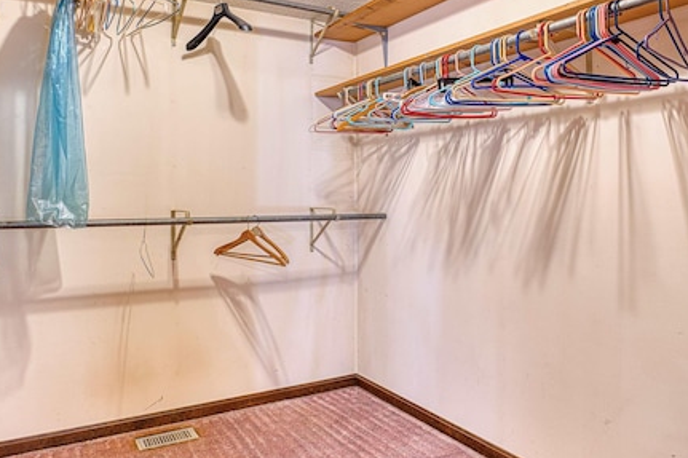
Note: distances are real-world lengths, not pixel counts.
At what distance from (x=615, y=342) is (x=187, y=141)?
205 cm

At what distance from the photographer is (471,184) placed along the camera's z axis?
2.42 m

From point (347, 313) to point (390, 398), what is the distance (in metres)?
0.53

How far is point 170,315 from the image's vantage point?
260 cm

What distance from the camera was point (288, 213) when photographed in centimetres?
292

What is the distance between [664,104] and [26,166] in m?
2.50

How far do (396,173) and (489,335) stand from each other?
3.21 feet

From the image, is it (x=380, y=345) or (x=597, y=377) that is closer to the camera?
(x=597, y=377)

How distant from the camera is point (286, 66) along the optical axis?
113 inches

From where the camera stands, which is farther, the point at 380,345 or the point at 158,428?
the point at 380,345

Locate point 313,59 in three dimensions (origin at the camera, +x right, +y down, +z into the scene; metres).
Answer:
(-0.18, -0.99, 2.95)

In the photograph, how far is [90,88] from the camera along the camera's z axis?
2.33 meters

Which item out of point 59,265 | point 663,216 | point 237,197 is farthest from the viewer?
point 237,197

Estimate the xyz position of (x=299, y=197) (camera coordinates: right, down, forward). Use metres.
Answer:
(-0.26, -0.19, 2.95)

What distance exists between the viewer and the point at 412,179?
9.02 feet

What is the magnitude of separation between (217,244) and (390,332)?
1.07 metres

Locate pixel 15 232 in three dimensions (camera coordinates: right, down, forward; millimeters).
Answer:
(-1486, 16, 2215)

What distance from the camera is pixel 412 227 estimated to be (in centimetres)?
277

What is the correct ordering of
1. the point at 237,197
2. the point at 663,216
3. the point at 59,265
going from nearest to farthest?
the point at 663,216, the point at 59,265, the point at 237,197

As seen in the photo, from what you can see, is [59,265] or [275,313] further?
[275,313]

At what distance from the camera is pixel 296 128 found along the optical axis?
9.57ft

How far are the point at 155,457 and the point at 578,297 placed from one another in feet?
6.14

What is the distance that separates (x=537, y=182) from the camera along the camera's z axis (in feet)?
6.98
